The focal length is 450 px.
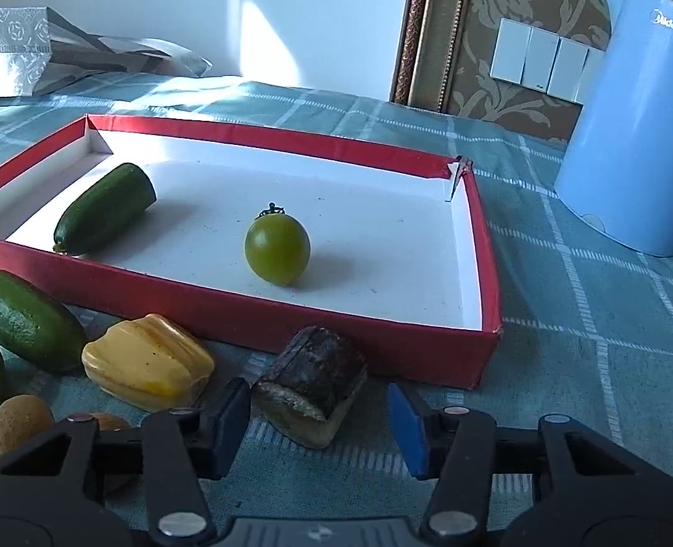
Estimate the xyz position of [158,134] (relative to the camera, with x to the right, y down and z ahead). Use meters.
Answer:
(-0.143, -0.113, 0.343)

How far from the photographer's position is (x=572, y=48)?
0.53 m

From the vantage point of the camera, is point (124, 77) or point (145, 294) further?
point (124, 77)

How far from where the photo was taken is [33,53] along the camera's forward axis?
442mm

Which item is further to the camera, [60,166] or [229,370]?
[60,166]

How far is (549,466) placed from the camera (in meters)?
0.07

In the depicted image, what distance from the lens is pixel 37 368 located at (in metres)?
0.17

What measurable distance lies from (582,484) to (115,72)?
71.4cm

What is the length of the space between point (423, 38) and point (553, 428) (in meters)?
0.60

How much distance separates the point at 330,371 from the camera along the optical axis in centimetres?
16.1

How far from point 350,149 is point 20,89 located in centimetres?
43.3

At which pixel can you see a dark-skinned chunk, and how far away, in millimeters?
(311, 398), 152 millimeters

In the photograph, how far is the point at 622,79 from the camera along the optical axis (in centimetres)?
32.2

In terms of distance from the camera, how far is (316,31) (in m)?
0.66

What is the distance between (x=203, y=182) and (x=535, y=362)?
249 mm

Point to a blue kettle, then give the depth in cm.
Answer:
[662, 127], 30.3 cm

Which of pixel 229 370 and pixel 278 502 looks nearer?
pixel 278 502

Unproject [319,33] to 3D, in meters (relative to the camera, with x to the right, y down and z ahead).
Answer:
(-0.024, -0.379, 0.662)

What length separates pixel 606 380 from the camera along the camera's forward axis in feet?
0.71
